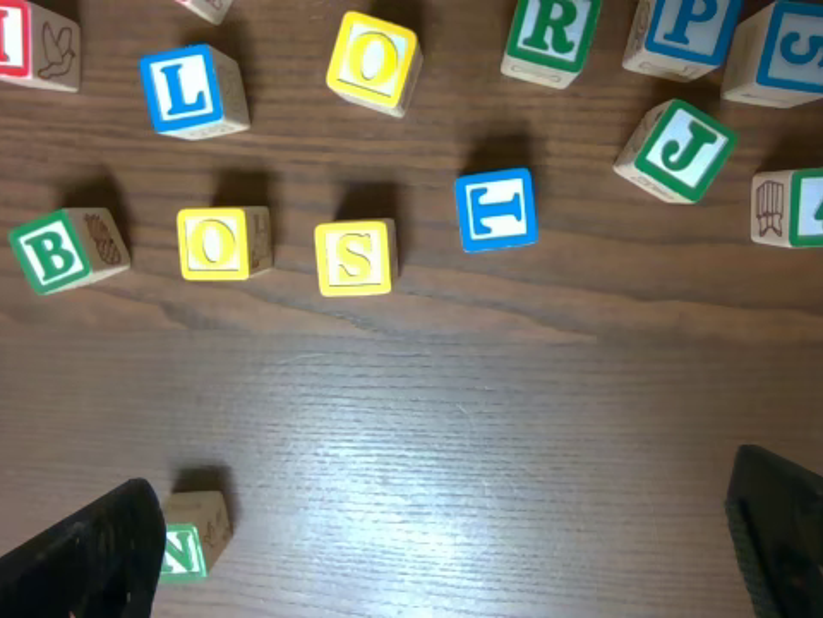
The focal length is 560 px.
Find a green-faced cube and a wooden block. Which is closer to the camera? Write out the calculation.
Green-faced cube: at (674, 157), depth ≈ 21.4 cm
Wooden block: at (72, 254), depth ≈ 23.8 cm
Comparison: 21.4 < 23.8
Closer: green-faced cube
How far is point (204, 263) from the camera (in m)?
0.234
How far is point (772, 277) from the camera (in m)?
0.249
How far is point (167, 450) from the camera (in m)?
0.286
